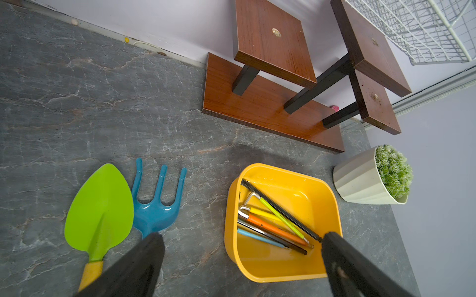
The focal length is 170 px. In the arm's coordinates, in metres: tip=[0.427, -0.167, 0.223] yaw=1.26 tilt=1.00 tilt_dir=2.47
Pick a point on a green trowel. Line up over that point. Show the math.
Green trowel: pixel (100, 219)
Going straight down, the gripper lands at: (176, 234)
Offset right in the picture ≈ -0.100 m
Offset up in the picture ≈ 0.018 m
Picture right, in the arm's axes = (cos(yaw), sin(yaw)) = (cos(1.26), sin(1.26)) = (0.306, 0.952)
Picture up, in the arm's axes = (-sin(yaw), cos(yaw)) = (-0.952, 0.306)
Move = offset right × picture right + offset up × picture up = -0.100 × (0.306, 0.952) + 0.018 × (-0.952, 0.306) = (-0.048, -0.090) m
Goal = tip + move = (0.427, -0.167) + (-0.048, -0.090) = (0.379, -0.257) m
Length of the move = √((-0.048)² + (-0.090)²) = 0.102 m
Lined up before the move (within 0.02 m)? 0.102 ≥ 0.02, so no
